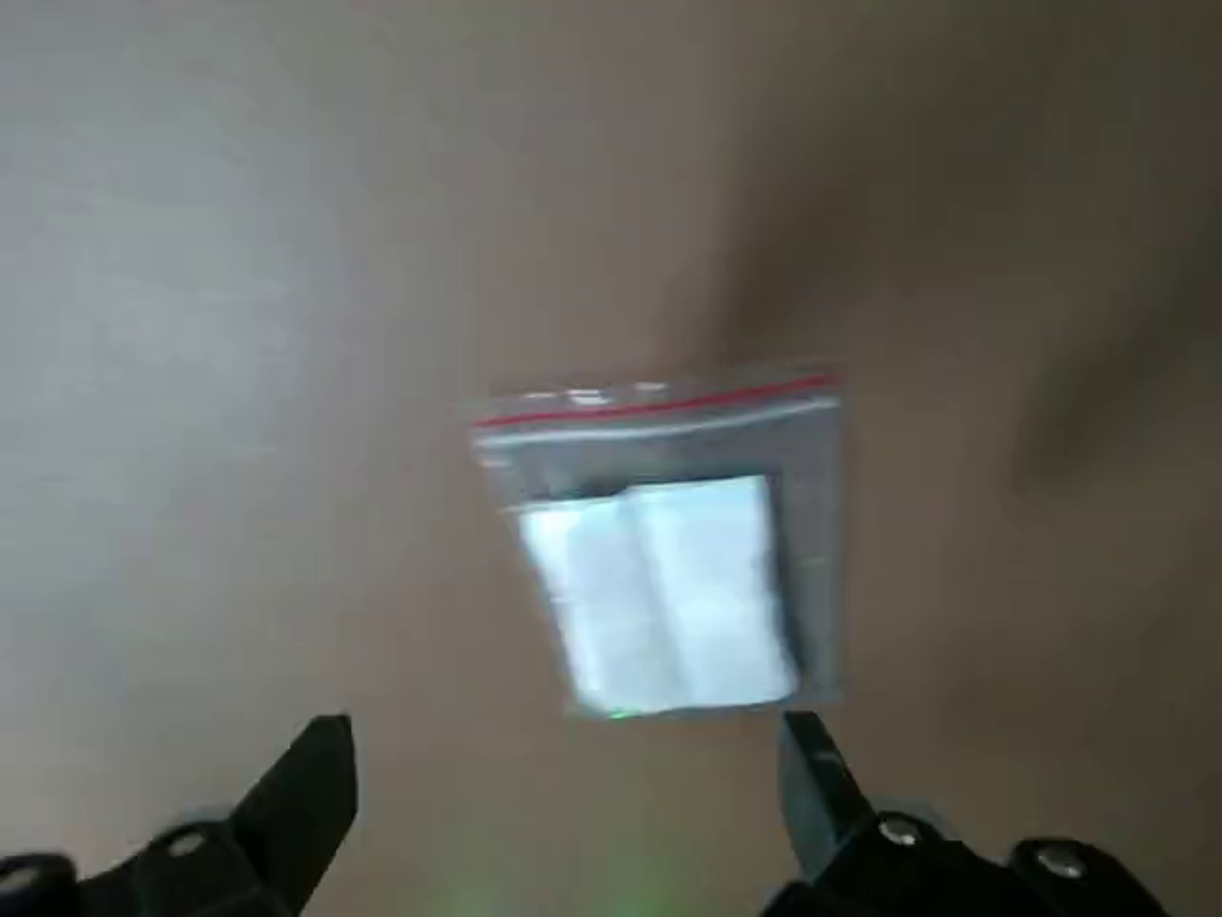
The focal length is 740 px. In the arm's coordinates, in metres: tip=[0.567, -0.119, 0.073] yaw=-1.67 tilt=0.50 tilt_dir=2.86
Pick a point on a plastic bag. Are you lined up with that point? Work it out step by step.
Plastic bag: pixel (673, 507)
Where the gripper would land: (606, 523)
Offset right in the image ≈ 0.018 m
Offset up in the image ≈ 0.008 m
Image right, in the arm's axes = (cos(yaw), sin(yaw)) = (cos(-1.67), sin(-1.67)) = (-0.099, -0.995)
Image up, in the arm's axes = (-sin(yaw), cos(yaw)) = (0.995, -0.099)
Move = offset right * image right + offset up * image up = 0.018 * (-0.099, -0.995) + 0.008 * (0.995, -0.099) = (0.006, -0.019) m
New position = tip + move = (0.567, -0.119) + (0.006, -0.019) = (0.573, -0.138) m
Distance to move = sqrt(0.006^2 + (-0.019)^2) = 0.01992 m
Lined up (within 0.02 m)? 0.01992 < 0.02, so yes
